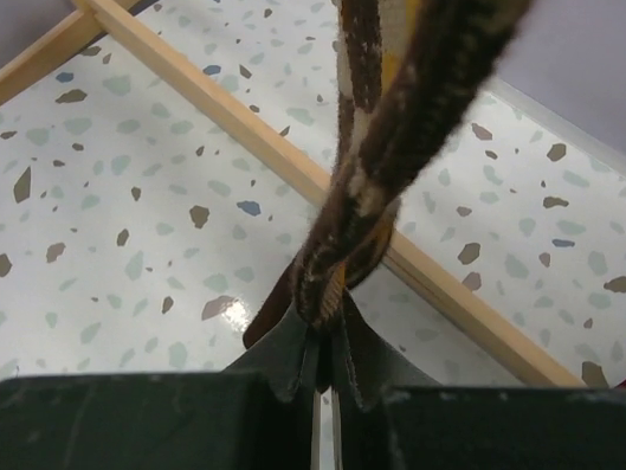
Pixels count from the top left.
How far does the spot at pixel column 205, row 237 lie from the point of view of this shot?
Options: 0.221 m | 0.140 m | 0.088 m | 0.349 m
0.349 m
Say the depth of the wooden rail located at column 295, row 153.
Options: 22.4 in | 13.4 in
13.4 in
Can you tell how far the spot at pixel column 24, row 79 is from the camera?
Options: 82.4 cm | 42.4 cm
42.4 cm
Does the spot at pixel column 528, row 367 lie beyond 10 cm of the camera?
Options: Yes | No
Yes
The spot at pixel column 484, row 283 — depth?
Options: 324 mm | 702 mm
324 mm
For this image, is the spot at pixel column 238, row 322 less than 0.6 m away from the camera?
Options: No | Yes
Yes
